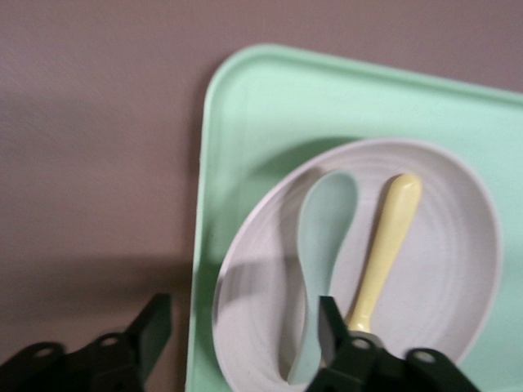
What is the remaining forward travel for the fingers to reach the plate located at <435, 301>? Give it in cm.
6.7 centimetres
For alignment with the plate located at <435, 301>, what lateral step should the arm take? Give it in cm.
right 13.7 centimetres
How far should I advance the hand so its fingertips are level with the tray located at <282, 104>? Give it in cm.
2.1 centimetres
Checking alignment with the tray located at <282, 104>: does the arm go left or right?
right
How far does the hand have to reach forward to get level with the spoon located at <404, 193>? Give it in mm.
39 millimetres
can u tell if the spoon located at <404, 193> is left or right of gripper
right
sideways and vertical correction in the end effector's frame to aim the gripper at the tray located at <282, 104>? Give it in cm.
right 2.0 centimetres, up 11.4 centimetres
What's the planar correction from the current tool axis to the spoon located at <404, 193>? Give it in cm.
right 9.8 centimetres, up 6.3 centimetres
